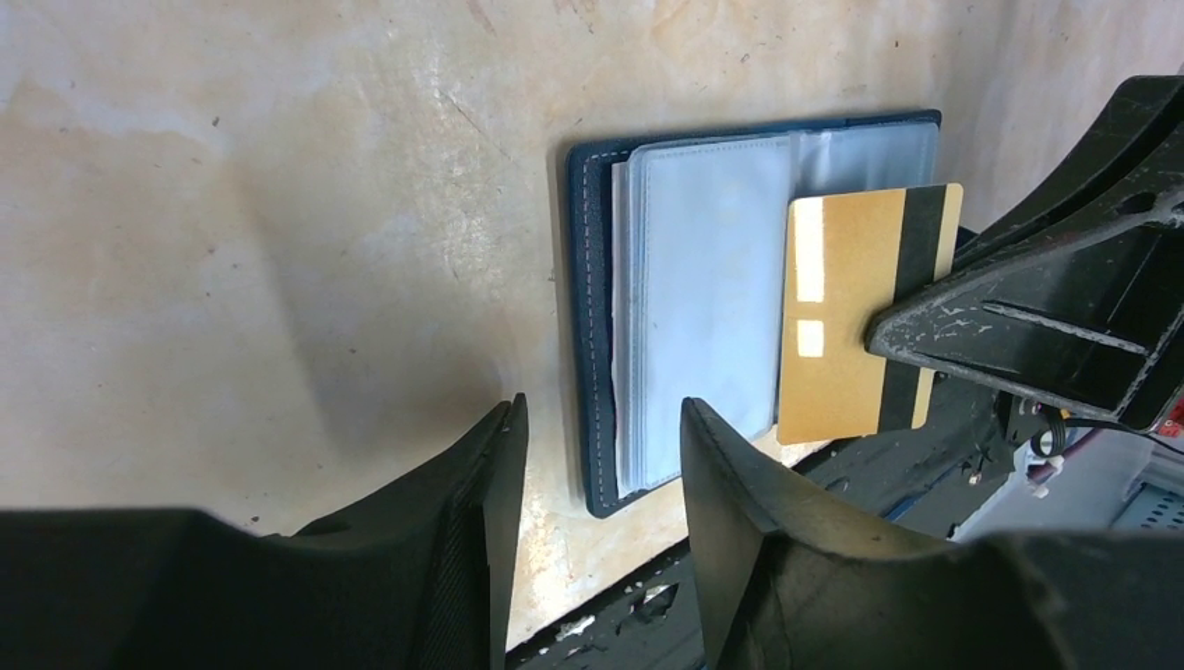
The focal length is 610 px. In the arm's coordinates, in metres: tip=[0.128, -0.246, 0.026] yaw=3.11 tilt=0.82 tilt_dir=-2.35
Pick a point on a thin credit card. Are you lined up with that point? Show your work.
Thin credit card: at (869, 240)
Where the gripper would land if it went straight down: (577, 398)
Offset right in the picture ≈ 0.091 m
Offset up in the picture ≈ 0.036 m
Picture right, in the arm's axes = (cos(yaw), sin(yaw)) = (cos(3.11), sin(3.11)) = (-1.000, 0.032)
Picture up, in the arm's axes = (-sin(yaw), cos(yaw)) = (-0.032, -1.000)
Move = offset right × picture right + offset up × picture up = 0.091 × (-1.000, 0.032) + 0.036 × (-0.032, -1.000) = (-0.092, -0.033) m
New position = tip + move = (0.128, -0.246) + (-0.092, -0.033) = (0.036, -0.279) m
Distance to move = √((-0.092)² + (-0.033)²) = 0.098 m
Lined up (within 0.02 m)? 0.098 ≥ 0.02, so no
